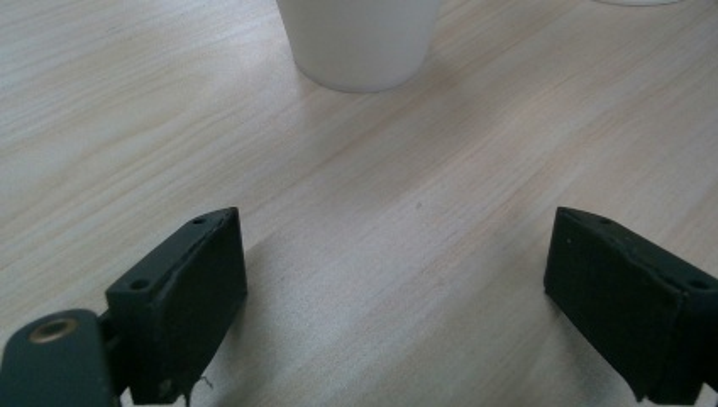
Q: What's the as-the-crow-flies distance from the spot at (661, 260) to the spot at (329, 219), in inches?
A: 3.1
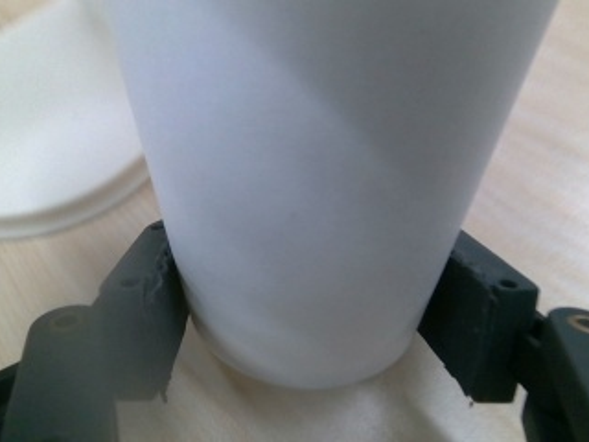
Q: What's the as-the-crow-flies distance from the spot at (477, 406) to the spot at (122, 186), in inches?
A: 4.6
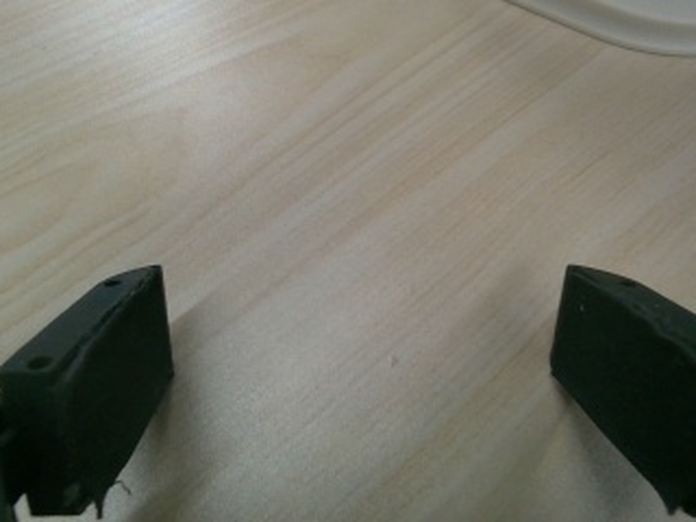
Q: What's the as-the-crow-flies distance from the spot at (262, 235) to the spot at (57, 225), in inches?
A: 2.1
